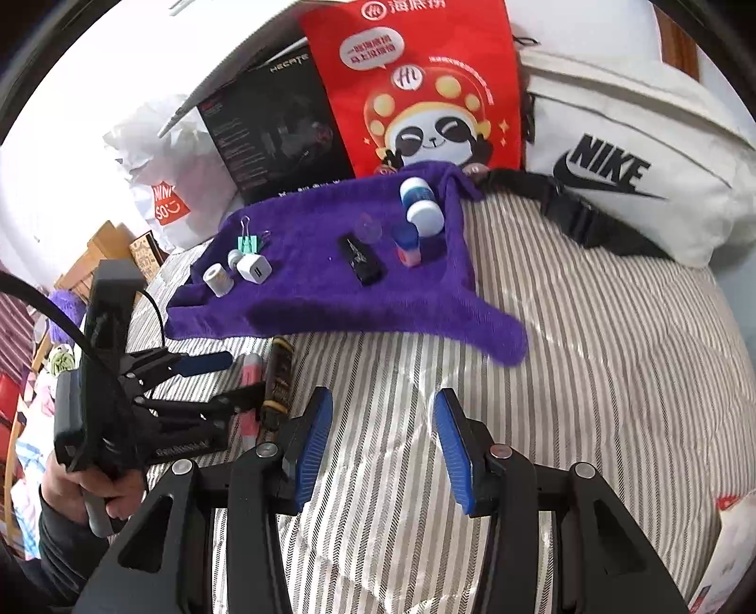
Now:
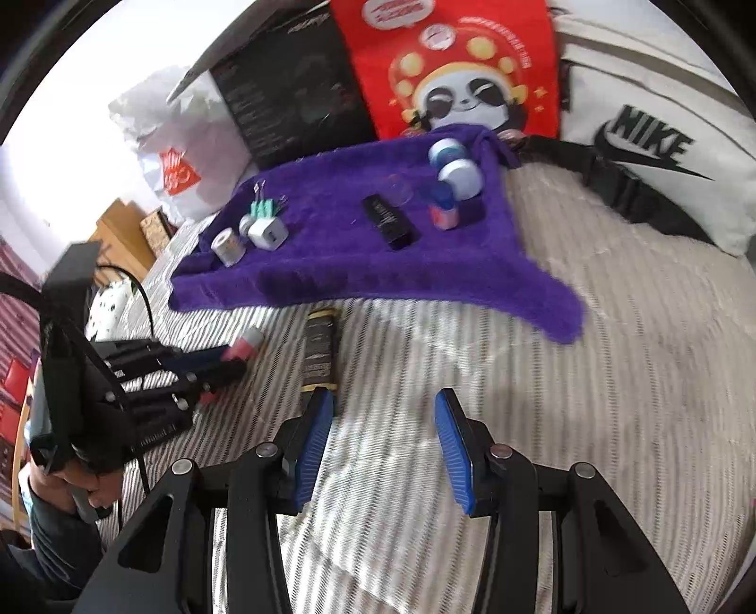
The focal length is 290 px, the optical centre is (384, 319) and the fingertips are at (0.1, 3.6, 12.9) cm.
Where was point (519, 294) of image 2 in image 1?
[471, 326]
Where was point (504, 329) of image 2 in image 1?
[457, 356]
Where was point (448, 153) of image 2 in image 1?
[415, 192]
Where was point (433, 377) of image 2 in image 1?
[396, 396]
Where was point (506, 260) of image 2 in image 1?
[460, 297]
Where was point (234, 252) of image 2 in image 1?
[224, 285]
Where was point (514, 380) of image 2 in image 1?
[465, 399]
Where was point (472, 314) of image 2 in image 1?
[429, 343]
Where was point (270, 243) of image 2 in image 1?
[256, 277]
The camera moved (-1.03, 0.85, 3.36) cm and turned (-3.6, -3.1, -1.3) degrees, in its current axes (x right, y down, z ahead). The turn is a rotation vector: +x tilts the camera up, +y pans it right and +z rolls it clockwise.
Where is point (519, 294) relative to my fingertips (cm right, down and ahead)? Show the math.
In image 1: (471, 326)
Lens distortion: too large to triangulate
Depth by eye ≈ 15.4 cm
Right of the camera ≈ 7.8 cm
Down from the camera ≈ -1.5 cm
Offset = (right, down, depth) - fingertips = (7.8, -1.5, 15.4) - (0.1, 3.6, 12.9) = (7.7, -5.1, 2.5) cm
If I closed now, would that point be between the fingertips? no
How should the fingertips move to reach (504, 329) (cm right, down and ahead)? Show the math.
In image 1: (457, 356)
Lens distortion: too large to triangulate
Depth by eye ≈ 16.6 cm
Right of the camera ≈ 7.3 cm
Down from the camera ≈ 0.6 cm
Offset = (right, down, depth) - fingertips = (7.3, 0.6, 16.6) - (0.1, 3.6, 12.9) = (7.2, -3.0, 3.7) cm
If I closed now, would that point be between the fingertips? no
